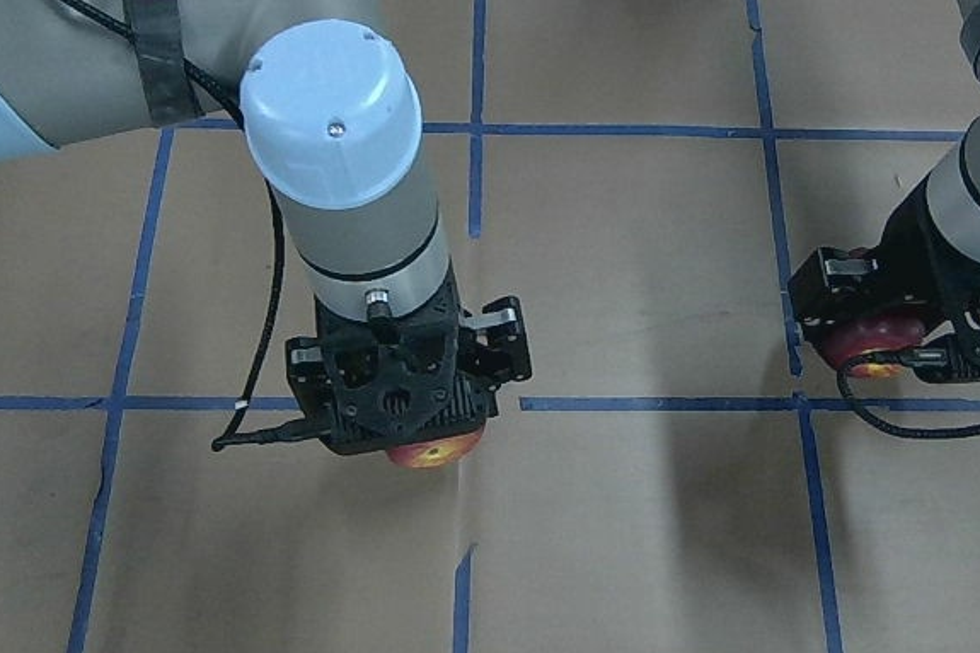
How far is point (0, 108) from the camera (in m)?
0.564
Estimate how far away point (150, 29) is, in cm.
56.9
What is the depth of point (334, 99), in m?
0.511
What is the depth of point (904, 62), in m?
1.030
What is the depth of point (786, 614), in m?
0.791
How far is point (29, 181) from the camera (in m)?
0.926
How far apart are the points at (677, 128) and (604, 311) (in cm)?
18.3
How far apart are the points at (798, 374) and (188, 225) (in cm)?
47.6
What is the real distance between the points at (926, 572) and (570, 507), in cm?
24.6
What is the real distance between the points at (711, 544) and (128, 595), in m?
0.387
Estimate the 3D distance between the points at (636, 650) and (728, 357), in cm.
22.5
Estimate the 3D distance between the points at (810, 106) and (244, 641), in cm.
59.8
